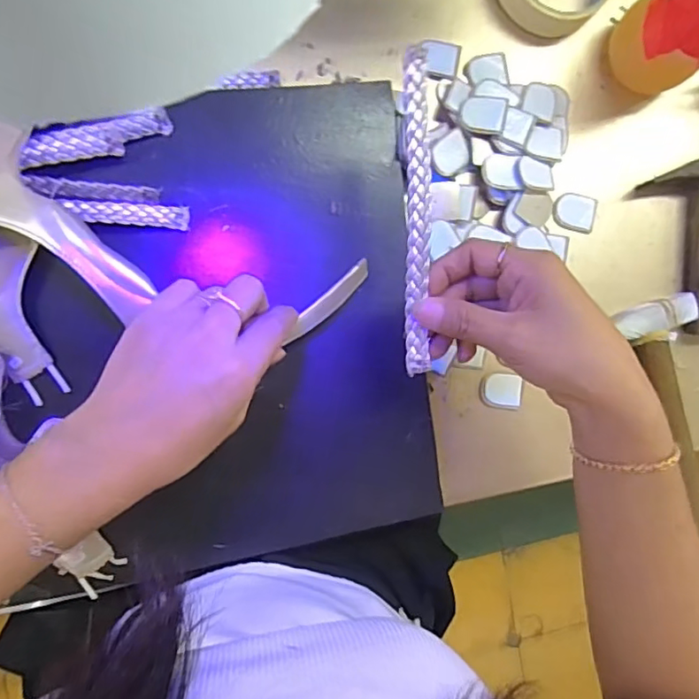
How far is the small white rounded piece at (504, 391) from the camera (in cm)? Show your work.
Edge pixels: (480, 391), (522, 391)
Actual span: about 3.1 cm
Apparent span = 522 - 480 = 42 px
Focal length: about 560 px
Depth = focal length * actual span / apparent span = 560 * 3.1 / 42 = 41.3 cm
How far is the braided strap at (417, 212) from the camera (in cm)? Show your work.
Edge pixels: (415, 46), (420, 374)
Actual span: about 17.8 cm
Apparent span = sqrt((420 - 415)^2 + (374 - 46)^2) = 328 px
Depth = focal length * actual span / apparent span = 560 * 17.8 / 328 = 30.4 cm
